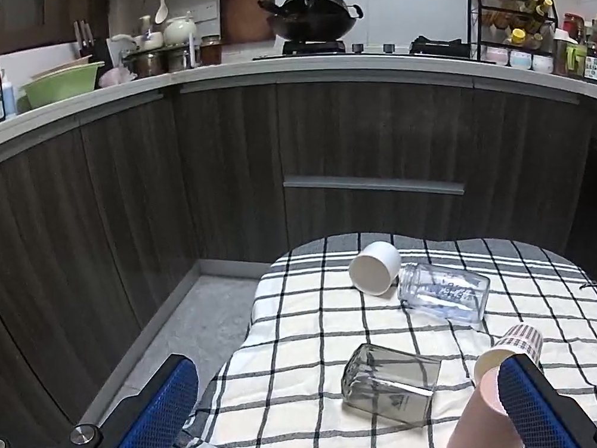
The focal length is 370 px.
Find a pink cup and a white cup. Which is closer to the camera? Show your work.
Pink cup: pixel (486, 444), depth ~ 26.3 cm
White cup: pixel (373, 269), depth ~ 54.0 cm
Depths: 26.3 < 54.0
Closer to the camera: pink cup
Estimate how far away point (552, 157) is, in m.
1.026
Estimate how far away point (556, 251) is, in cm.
118.0
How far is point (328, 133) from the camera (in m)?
1.099
